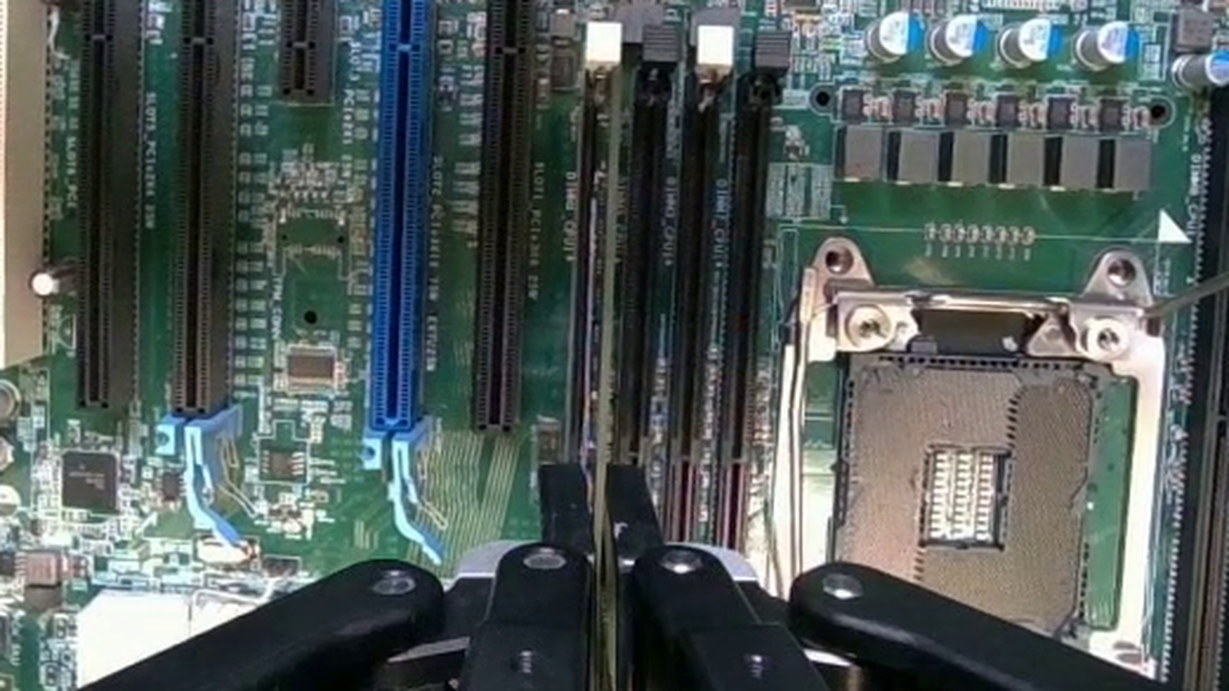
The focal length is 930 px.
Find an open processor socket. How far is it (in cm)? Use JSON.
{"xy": [970, 479], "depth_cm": 18.7}
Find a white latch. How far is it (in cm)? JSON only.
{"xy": [605, 45], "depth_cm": 17.0}
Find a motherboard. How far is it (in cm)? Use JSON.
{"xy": [312, 293], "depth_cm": 19.3}
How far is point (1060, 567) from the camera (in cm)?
18.7
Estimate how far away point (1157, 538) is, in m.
0.19
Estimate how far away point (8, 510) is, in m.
0.20
